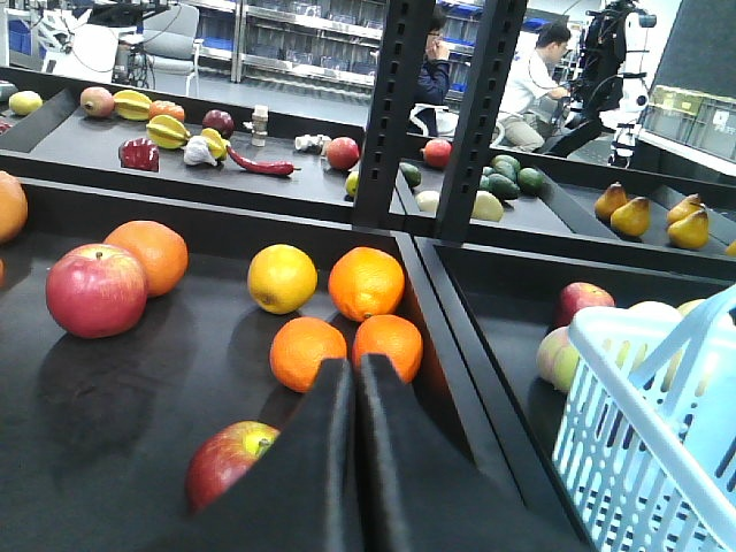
* **depth at pixel (x=20, y=246):** 29.2 in.
* **distance from camera to pixel (x=446, y=193):** 33.4 in.
* **depth order pixel (x=656, y=338) vs pixel (x=562, y=250) - farther:** Pixel (x=562, y=250).
* **farther from lens, pixel (x=399, y=275) or pixel (x=574, y=123):** Pixel (x=574, y=123).
* **camera-to-pixel (x=383, y=148) distance:** 31.7 in.
* **real distance pixel (x=20, y=246) to pixel (x=656, y=338):** 29.2 in.
* **straight-line distance pixel (x=446, y=193) to pixel (x=562, y=250):** 9.9 in.
